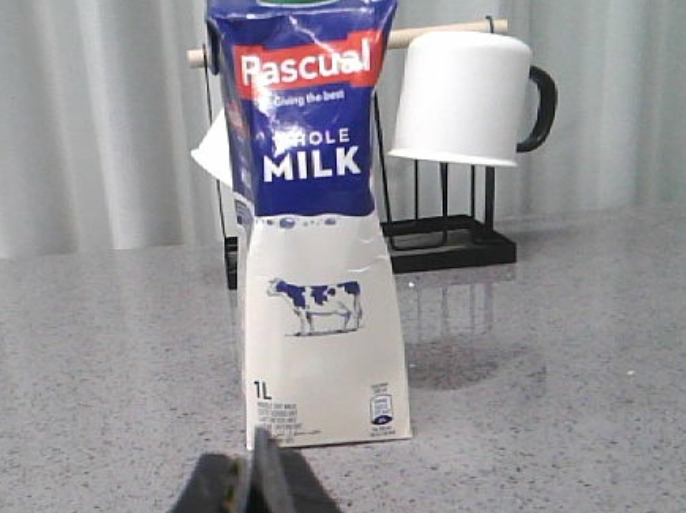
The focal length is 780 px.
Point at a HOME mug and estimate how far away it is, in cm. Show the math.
Location: (465, 76)
Opposite edges: (470, 163), (483, 34)
Size in the image = sqrt((483 - 470)**2 + (163 - 34)**2) = 130 px
Actual size ~ 8.5 cm
Distance from the camera = focal length * actual size / size in the image = 780 * 8.5 / 130 = 51.0 cm
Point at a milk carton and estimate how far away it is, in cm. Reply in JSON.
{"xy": [297, 59], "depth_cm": 29.1}
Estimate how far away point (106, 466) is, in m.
0.356
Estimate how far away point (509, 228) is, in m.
0.737
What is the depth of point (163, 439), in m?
0.376
